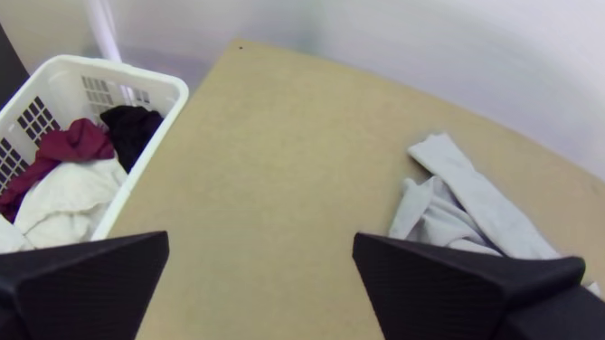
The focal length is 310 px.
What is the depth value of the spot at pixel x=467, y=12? Approx. 46.0 centimeters.
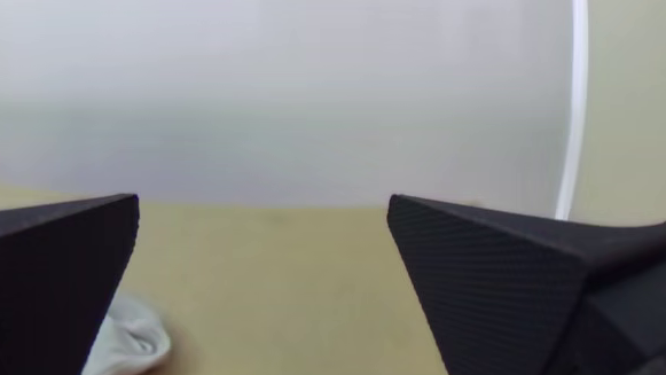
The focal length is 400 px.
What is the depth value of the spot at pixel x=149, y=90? Approx. 58.5 centimeters.
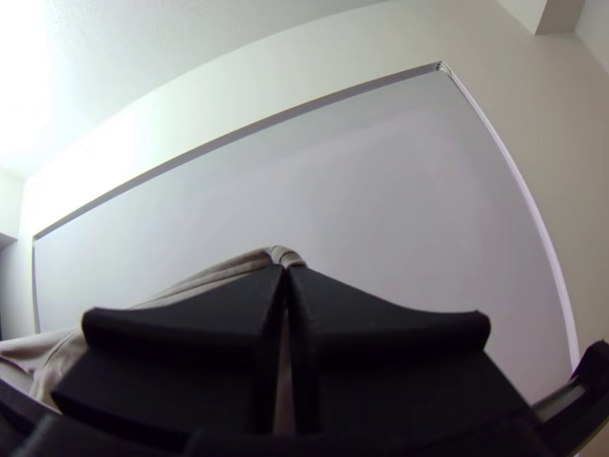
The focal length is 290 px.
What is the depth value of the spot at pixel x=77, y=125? Approx. 92.0 centimeters.
